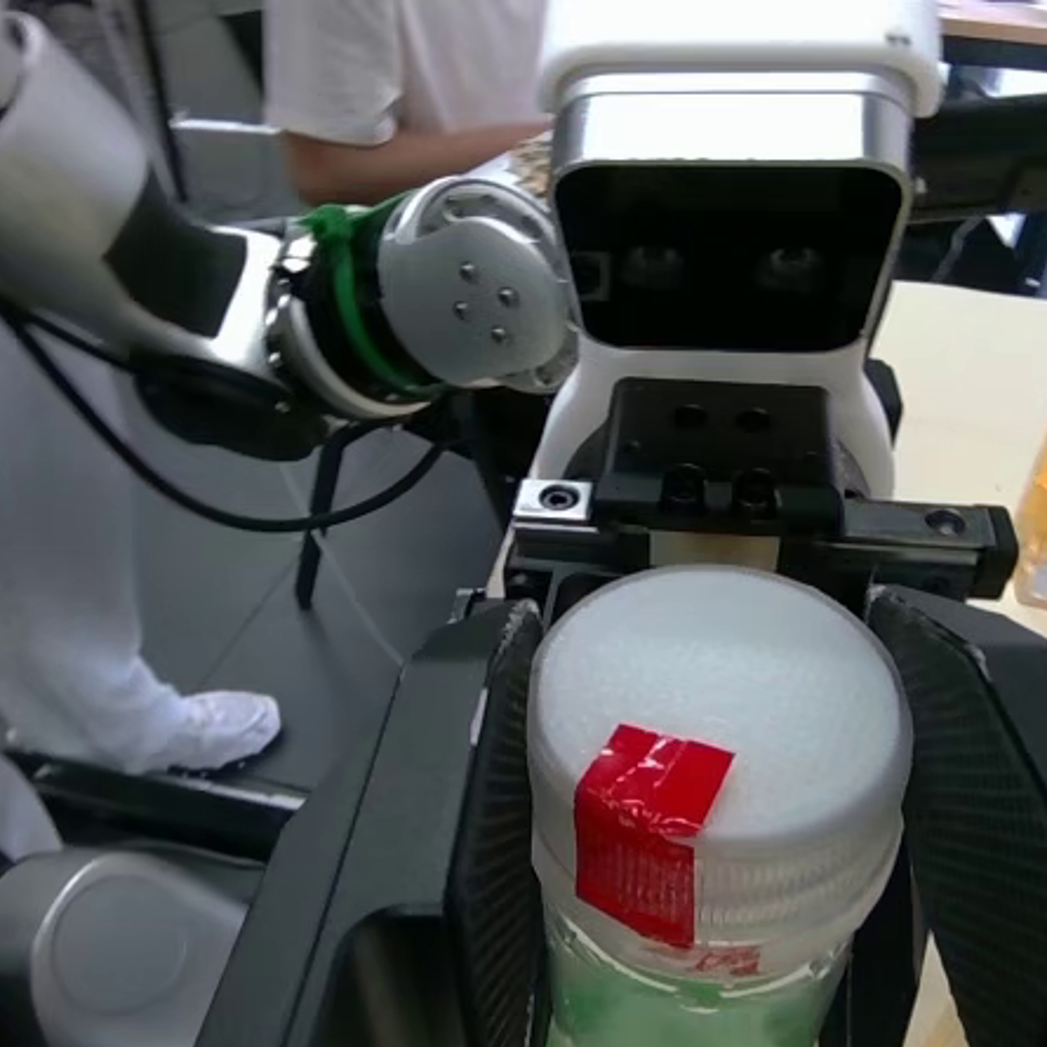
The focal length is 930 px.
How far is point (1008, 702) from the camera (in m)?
0.069
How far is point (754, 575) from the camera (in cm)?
9.9
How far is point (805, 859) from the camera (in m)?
0.074
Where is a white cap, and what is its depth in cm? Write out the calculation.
Pixel: (742, 659)
Edges: (719, 568), (719, 949)
Size in the image = 949 - 568 = 381 px
Physical size ≈ 3.8 cm
Depth = focal length × physical size / size in the image = 930 × 3.8 / 381 = 9.3 cm
